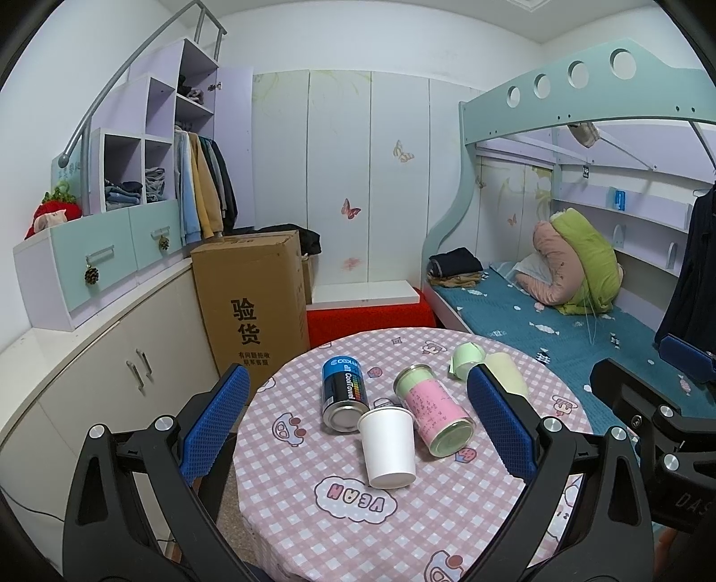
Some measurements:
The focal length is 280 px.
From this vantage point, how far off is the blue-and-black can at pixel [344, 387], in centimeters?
Its depth is about 35.7 cm.
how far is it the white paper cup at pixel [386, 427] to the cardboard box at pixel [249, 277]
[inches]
35.8 in
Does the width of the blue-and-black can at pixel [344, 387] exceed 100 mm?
no
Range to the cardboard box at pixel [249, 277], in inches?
The camera is 41.0 in from the cardboard box at pixel [249, 277].
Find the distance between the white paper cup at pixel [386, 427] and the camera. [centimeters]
About 28.7 cm.
